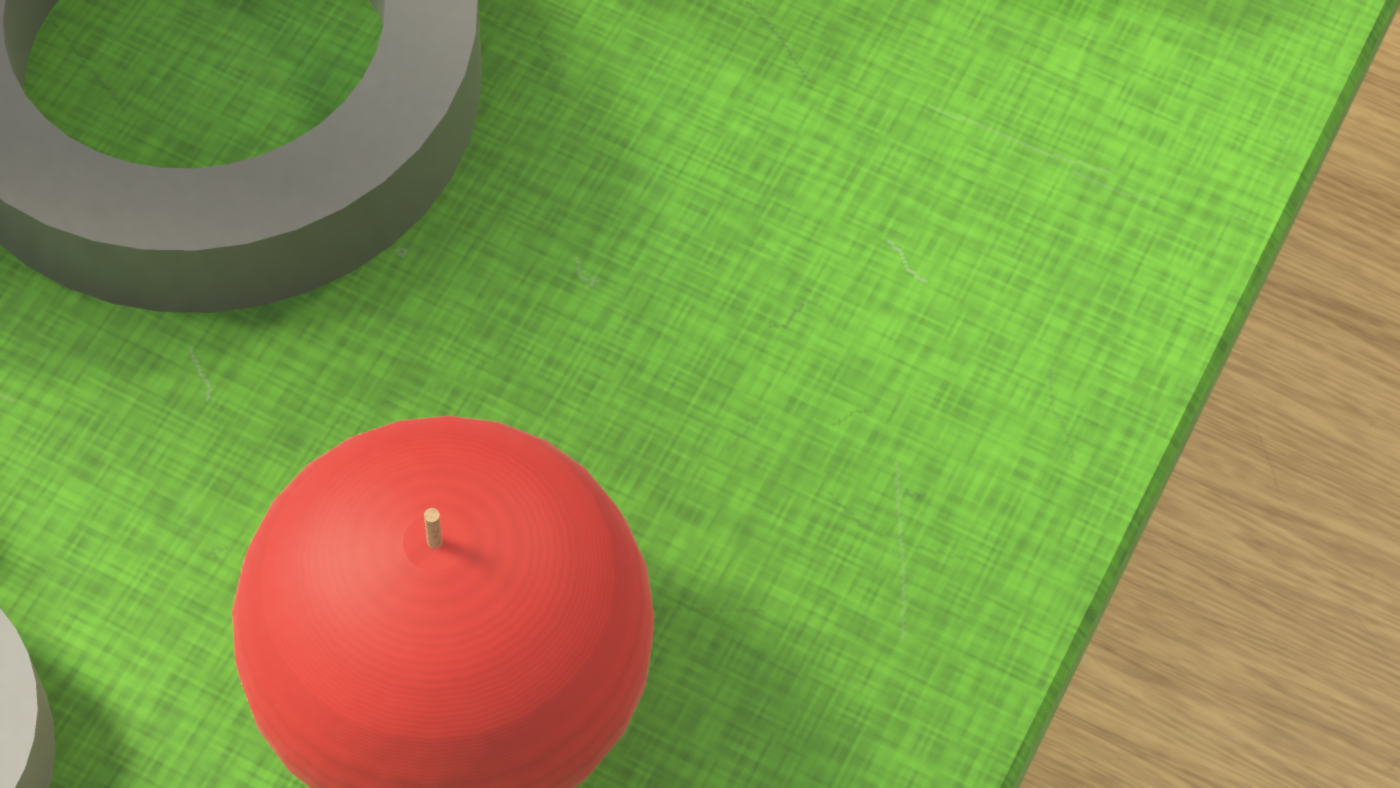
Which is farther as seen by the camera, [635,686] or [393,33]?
[393,33]

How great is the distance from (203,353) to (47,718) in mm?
83

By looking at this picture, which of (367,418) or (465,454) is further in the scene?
(367,418)

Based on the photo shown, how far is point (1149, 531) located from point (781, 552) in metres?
0.821

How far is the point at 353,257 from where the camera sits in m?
0.577

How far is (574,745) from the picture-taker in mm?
489

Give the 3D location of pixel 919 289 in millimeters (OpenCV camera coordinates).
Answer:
(44, -21, 583)

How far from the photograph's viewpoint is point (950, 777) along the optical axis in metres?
0.534

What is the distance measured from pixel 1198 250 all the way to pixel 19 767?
253 millimetres

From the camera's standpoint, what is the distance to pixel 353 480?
0.489m

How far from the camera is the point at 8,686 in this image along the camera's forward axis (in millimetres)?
517

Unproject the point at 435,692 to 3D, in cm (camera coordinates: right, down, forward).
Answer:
(-4.3, 4.9, 47.4)

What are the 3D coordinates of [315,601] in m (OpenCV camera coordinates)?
(-0.064, 0.034, 0.479)

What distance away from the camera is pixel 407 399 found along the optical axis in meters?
0.568

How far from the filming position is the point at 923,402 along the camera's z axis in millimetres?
571

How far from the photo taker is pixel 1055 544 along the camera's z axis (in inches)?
21.94

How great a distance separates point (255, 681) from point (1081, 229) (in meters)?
0.201

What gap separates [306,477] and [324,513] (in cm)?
1.4

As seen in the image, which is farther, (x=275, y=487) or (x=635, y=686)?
(x=275, y=487)

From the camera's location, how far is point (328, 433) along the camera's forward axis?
1.850ft

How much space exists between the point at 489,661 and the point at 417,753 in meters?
0.020
